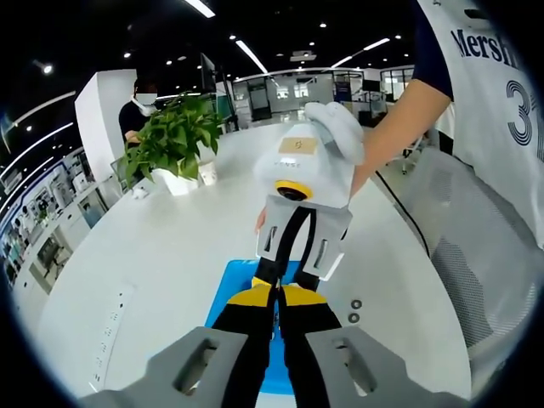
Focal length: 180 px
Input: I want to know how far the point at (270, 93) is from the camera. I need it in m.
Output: Close to 5.086 meters.
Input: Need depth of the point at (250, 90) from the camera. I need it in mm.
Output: It's about 5068 millimeters away.
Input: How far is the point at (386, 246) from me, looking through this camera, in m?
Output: Roughly 0.270 meters from the viewpoint.
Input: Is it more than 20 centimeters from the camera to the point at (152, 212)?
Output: yes
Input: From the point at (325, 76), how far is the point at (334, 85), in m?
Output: It comes to 0.436 meters.
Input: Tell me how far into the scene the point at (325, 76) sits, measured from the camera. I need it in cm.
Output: Looks like 453.5 centimeters.
